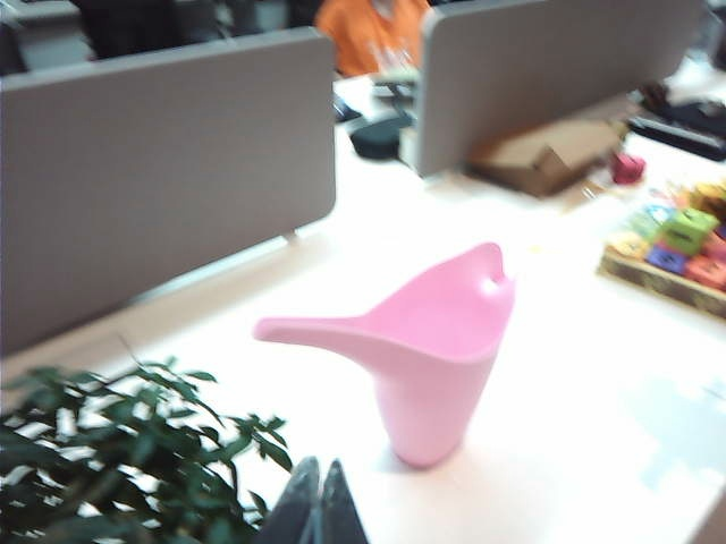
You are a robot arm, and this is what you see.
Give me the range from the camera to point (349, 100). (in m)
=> about 1.565 m
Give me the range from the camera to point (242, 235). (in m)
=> about 0.838 m
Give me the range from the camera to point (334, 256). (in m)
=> about 0.897 m
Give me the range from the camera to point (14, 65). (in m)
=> about 2.463 m
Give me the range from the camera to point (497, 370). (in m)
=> about 0.678 m
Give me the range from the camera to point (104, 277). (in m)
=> about 0.720 m
